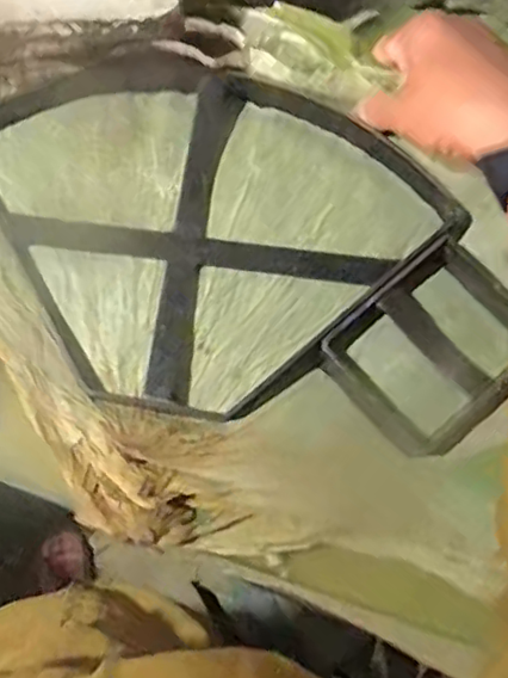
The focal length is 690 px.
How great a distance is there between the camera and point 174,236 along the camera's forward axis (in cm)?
42.5

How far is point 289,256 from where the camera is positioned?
0.433 m

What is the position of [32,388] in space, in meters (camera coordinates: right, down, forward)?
(-0.131, 0.029, 0.396)

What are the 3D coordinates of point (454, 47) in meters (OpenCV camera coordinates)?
(0.104, -0.155, 0.386)

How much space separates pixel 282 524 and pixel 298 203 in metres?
0.197

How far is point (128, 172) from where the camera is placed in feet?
1.431

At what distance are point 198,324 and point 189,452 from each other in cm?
7.9

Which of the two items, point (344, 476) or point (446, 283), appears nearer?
point (344, 476)

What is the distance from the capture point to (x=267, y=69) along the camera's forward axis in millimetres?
453

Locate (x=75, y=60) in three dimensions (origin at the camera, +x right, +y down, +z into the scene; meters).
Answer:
(-0.120, -0.187, 0.451)

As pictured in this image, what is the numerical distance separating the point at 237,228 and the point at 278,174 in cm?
4.9

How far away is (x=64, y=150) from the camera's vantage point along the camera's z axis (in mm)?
442

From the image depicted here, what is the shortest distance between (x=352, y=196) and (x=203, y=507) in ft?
0.708

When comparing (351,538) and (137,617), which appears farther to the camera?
(137,617)

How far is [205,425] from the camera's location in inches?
15.84

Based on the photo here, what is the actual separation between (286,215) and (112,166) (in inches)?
4.55

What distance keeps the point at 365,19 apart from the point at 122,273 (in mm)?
267

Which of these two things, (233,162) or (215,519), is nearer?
(215,519)

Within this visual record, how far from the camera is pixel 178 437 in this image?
39.2cm

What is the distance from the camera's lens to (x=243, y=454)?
396 mm

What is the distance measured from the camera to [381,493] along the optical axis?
0.409 m
